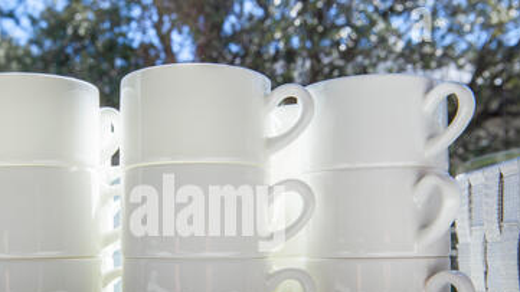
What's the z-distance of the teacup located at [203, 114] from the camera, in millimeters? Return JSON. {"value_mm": 496}
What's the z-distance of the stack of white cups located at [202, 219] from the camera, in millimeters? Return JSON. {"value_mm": 491}
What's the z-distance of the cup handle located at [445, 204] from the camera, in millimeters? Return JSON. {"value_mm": 507}
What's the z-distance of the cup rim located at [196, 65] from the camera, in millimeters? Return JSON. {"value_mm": 500}
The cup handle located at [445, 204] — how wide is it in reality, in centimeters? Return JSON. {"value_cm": 2.4}
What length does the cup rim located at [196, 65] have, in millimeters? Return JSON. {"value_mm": 79}
